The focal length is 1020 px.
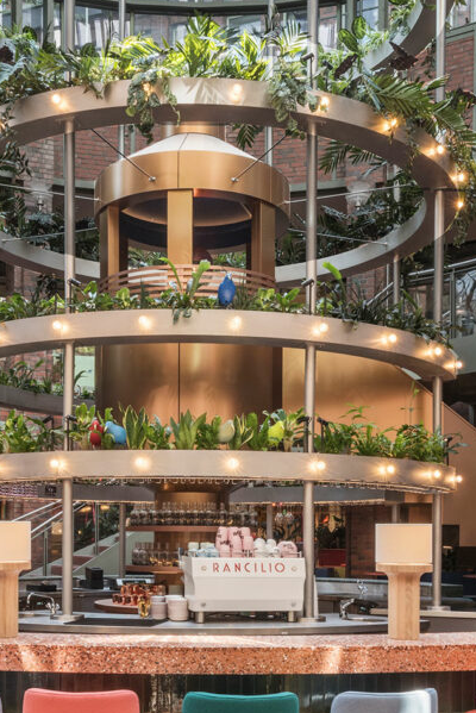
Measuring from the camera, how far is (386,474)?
19.1 ft

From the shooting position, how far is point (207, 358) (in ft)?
23.0

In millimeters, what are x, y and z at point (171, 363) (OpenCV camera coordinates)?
(-457, 51, 6992)

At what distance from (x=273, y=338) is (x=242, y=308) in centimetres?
30

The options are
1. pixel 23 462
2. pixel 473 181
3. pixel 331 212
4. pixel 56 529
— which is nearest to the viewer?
pixel 23 462

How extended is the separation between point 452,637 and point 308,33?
3.53 m

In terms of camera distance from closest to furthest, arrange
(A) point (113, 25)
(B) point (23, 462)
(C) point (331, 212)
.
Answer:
(B) point (23, 462) < (C) point (331, 212) < (A) point (113, 25)

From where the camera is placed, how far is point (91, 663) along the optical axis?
4.43m

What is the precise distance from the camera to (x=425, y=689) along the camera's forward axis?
185 inches

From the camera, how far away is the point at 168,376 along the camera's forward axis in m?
6.98

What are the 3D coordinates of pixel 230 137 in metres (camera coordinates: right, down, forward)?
(-0.10, -2.65, 12.36)

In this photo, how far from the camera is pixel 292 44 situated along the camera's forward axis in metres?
6.15

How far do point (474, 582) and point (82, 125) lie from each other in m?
6.87

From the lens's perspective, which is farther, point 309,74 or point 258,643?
point 309,74

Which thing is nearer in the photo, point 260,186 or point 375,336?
point 375,336

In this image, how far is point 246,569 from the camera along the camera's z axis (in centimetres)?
559

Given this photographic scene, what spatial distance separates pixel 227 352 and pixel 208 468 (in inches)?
69.3

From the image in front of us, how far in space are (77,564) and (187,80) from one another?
6977 mm

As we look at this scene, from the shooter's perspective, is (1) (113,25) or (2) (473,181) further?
(1) (113,25)

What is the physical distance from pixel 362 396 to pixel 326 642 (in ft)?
16.6

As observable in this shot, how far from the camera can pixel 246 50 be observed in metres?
6.15

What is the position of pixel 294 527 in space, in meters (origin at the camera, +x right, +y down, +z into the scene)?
(0.65, 1.97, 11.68)

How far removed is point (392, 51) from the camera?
277 inches
